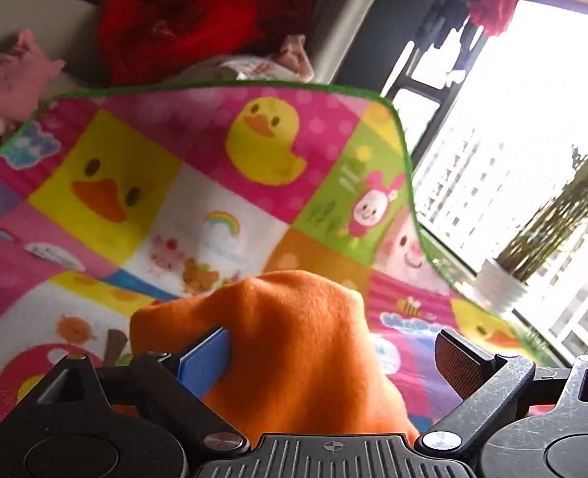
Which one's nearer, the surface at 476,179 or the surface at 501,295?
[A] the surface at 476,179 [B] the surface at 501,295
Answer: B
Would you say the surface at 187,2 or the surface at 446,41 is farther from the camera?
[A] the surface at 187,2 [B] the surface at 446,41
Answer: B
farther from camera: the surface at 127,241 than the surface at 518,295?
[A] No [B] Yes
Answer: A
depth of the surface at 283,148
[A] 0.31 m [B] 0.19 m [C] 0.52 m [D] 0.88 m
Answer: C
Compute the norm of the vector from the surface at 446,41 to the surface at 187,2.
[A] 6.96 m [B] 2.29 m [C] 4.81 m [D] 3.32 m
Answer: B
